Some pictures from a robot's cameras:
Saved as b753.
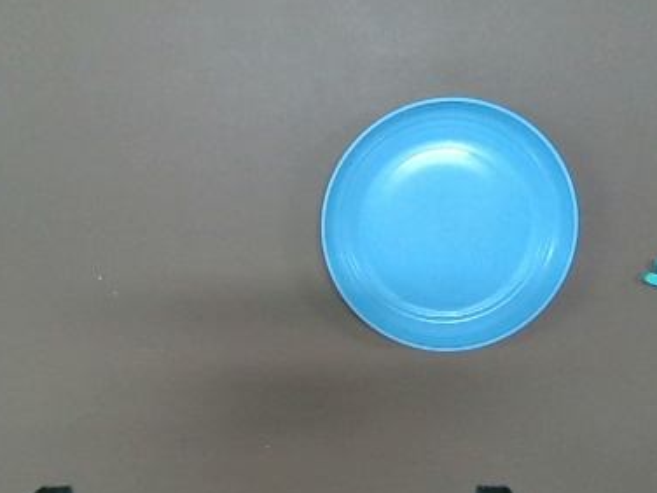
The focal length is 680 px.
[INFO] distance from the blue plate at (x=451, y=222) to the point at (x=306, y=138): 13.4 centimetres
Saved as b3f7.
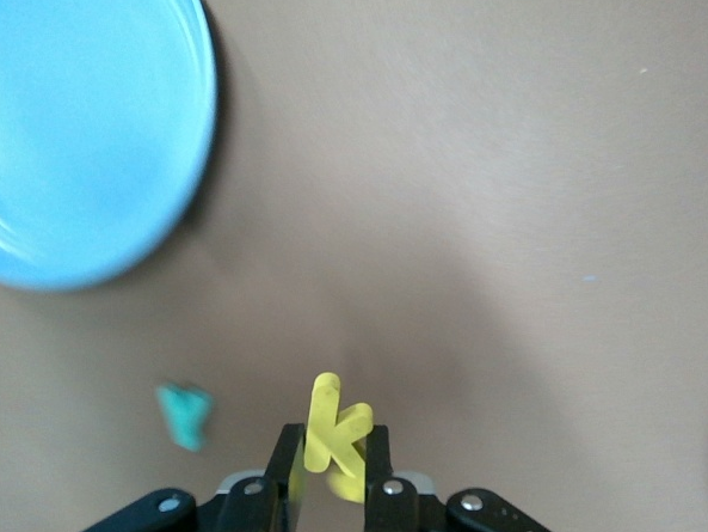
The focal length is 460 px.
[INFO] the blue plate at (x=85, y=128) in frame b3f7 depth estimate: 24.6 centimetres
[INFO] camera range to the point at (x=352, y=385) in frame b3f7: 24.6 centimetres
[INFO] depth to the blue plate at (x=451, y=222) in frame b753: 54.2 centimetres
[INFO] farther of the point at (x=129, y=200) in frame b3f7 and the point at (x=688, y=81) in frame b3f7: the point at (x=129, y=200) in frame b3f7
